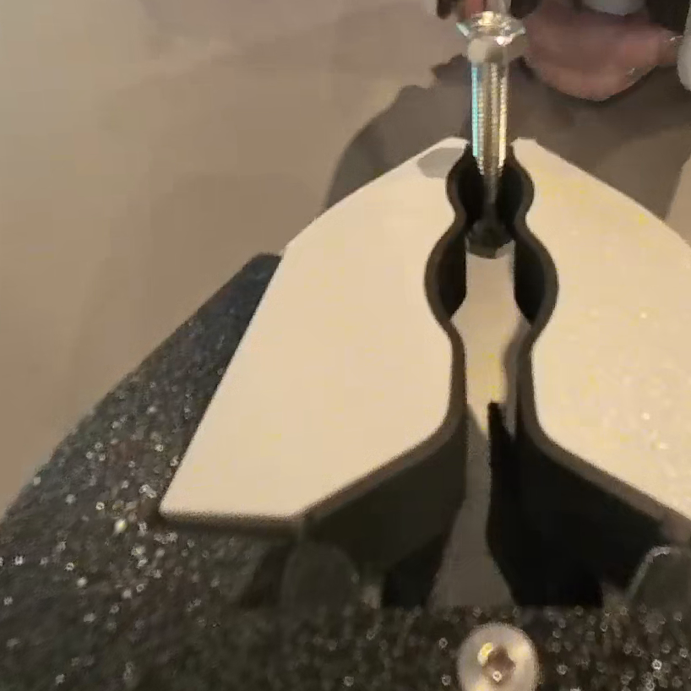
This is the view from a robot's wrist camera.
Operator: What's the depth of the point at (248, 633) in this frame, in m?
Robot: 0.060 metres
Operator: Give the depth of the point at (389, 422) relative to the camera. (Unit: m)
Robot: 0.076 metres
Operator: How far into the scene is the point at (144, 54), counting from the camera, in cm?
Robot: 24.5 centimetres
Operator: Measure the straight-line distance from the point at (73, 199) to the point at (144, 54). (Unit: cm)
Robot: 6.7 centimetres
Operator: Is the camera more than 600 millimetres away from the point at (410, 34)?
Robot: no
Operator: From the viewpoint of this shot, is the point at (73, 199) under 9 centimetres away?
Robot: no
